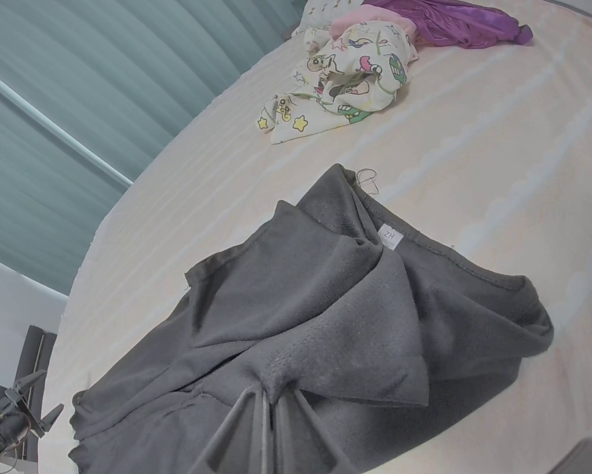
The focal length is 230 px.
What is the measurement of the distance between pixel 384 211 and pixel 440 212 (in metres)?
0.044

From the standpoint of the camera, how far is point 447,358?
0.320 feet

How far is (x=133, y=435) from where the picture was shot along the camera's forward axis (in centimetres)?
15.4

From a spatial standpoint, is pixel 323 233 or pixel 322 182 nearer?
pixel 323 233

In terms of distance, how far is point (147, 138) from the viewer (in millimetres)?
1265

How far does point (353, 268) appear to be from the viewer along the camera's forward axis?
0.141 m

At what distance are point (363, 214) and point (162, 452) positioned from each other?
280 millimetres

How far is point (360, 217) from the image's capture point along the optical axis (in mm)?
179

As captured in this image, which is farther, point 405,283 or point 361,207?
point 361,207

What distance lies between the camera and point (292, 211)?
22.2 centimetres

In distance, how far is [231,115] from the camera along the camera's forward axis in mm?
625

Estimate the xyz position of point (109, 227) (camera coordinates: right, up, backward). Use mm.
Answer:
(-866, 69, -860)

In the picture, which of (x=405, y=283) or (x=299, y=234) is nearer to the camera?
(x=405, y=283)

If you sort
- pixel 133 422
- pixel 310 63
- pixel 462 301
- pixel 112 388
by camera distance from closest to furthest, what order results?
pixel 462 301
pixel 133 422
pixel 112 388
pixel 310 63

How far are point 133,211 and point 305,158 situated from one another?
0.717m

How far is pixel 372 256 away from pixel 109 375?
0.388 metres

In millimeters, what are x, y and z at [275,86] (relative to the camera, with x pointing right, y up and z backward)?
(-46, 409, -566)

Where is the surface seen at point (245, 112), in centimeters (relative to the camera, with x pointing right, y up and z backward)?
(-12.4, 32.7, -55.7)

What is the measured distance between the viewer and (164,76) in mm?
1103

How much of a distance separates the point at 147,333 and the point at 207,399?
182mm

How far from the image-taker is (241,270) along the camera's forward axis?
0.215 m

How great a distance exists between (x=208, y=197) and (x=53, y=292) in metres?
2.579

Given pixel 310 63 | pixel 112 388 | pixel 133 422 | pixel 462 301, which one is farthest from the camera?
pixel 310 63
